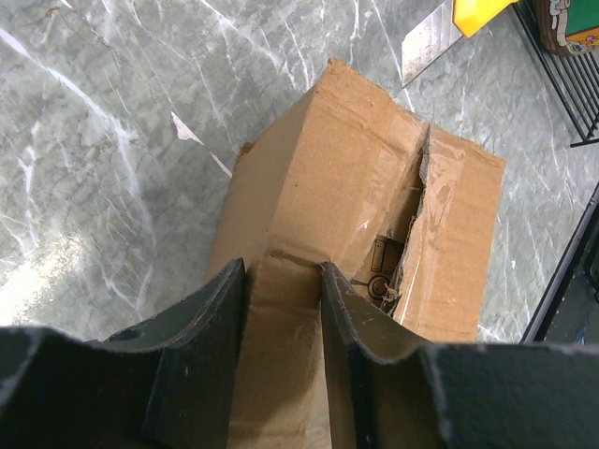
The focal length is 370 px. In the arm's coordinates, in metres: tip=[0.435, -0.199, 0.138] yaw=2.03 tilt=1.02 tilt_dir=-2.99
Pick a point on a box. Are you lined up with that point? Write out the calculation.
Box: pixel (328, 180)
Where the gripper would land if lowered vertically: (283, 270)
Gap right in the image ≈ 0.012 m
Gap up in the image ≈ 0.036 m
Image right, in the arm's axes = (cos(yaw), sin(yaw)) = (cos(2.03), sin(2.03)) = (-0.443, 0.896)
Image up, in the arm's axes = (-sin(yaw), cos(yaw)) = (-0.896, -0.443)
Move = gap right × image right + gap up × image up = 0.012 × (-0.443, 0.896) + 0.036 × (-0.896, -0.443) = (-0.038, -0.005) m
New position = tip + move = (0.435, -0.199) + (-0.038, -0.005) = (0.397, -0.204) m
Distance to move = √((-0.038)² + (-0.005)²) = 0.038 m
Lined up (within 0.02 m)? 0.038 ≥ 0.02, so no
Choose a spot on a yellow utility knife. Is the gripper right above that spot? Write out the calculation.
Yellow utility knife: pixel (456, 19)
Where the gripper would land if lowered vertically: (283, 270)
Gap right in the image ≈ 0.055 m
Gap up in the image ≈ 0.101 m
Image right, in the arm's axes = (cos(yaw), sin(yaw)) = (cos(2.03), sin(2.03)) = (-0.443, 0.896)
Image up, in the arm's axes = (-sin(yaw), cos(yaw)) = (-0.896, -0.443)
Move = gap right × image right + gap up × image up = 0.055 × (-0.443, 0.896) + 0.101 × (-0.896, -0.443) = (-0.115, 0.005) m
New position = tip + move = (0.435, -0.199) + (-0.115, 0.005) = (0.320, -0.194) m
Distance to move = √((-0.115)² + 0.005²) = 0.115 m
Lined up (within 0.02 m)? 0.115 ≥ 0.02, so no
